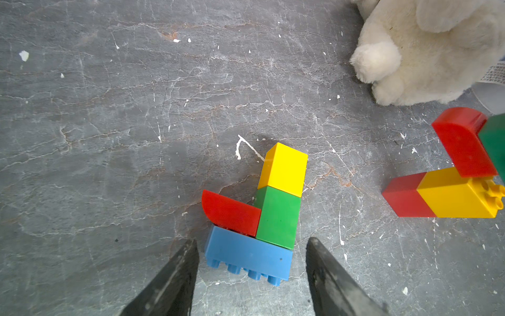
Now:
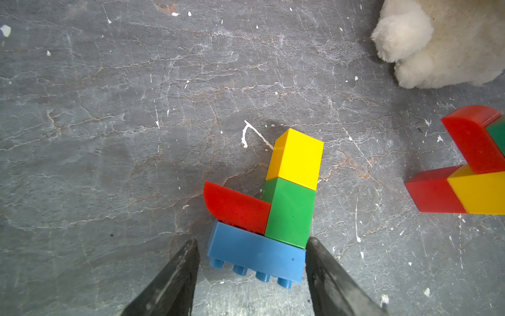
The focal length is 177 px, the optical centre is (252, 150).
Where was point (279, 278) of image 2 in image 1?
[269, 276]
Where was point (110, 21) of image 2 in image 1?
[118, 47]
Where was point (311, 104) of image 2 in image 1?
[298, 120]
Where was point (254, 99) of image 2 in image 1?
[247, 116]
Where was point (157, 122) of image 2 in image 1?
[159, 137]
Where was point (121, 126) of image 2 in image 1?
[126, 141]
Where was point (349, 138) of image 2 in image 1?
[333, 150]
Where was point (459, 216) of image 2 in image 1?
[433, 220]
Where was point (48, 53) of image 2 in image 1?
[62, 75]
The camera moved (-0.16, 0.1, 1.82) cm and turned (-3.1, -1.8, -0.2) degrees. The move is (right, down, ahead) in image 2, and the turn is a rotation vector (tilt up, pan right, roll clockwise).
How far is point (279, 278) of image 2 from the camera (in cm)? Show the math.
In image 1: (269, 276)
Lens distortion: small, but non-square pixels can throw off triangulation
Estimated depth ≈ 11.8 cm
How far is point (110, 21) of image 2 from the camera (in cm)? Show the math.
In image 1: (118, 47)
Lens distortion: small, but non-square pixels can throw off triangulation
Estimated depth ≈ 16.1 cm
